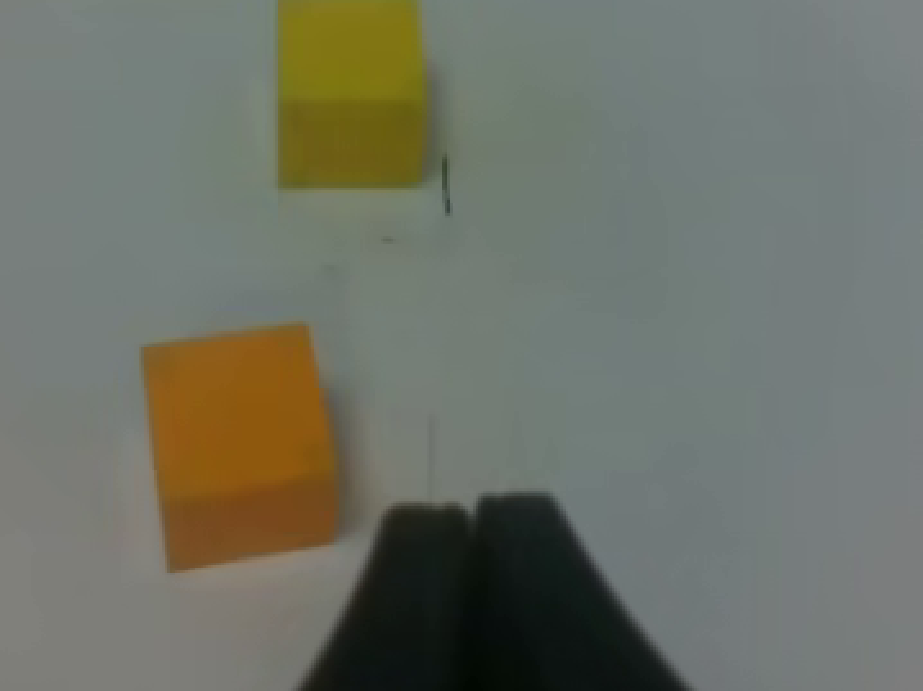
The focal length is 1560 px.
How far apart sideways are the gripper tips and the yellow cube, and in what direction in centimeters? Tell me briefly. Close to 0.9 cm left.
Looking down the gripper's axis, how far ahead of the tips is the yellow cube in centimeters? Tell me briefly. 30.1 cm in the pointing direction.
